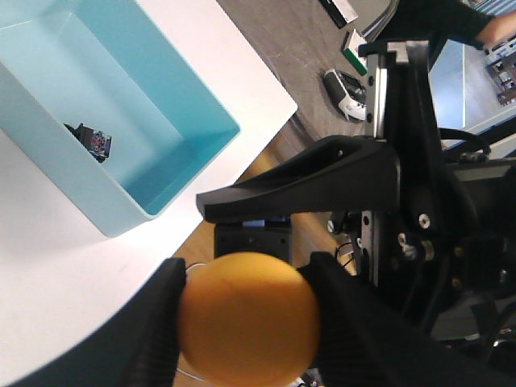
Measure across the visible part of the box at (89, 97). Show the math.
Real span: about 25.3 cm
Opposite edges: (29, 157), (158, 30)
Apparent span = sqrt((158 - 29)^2 + (157 - 30)^2) = 181 px
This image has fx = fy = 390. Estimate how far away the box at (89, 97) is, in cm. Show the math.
Depth = focal length * real span / apparent span = 390 * 25.3 / 181 = 54.5 cm
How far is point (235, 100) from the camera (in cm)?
80.7
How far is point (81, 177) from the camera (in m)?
0.444
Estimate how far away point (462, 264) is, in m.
0.143
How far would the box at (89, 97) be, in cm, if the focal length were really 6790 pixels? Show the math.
Depth = focal length * real span / apparent span = 6790 * 25.3 / 181 = 949.1 cm
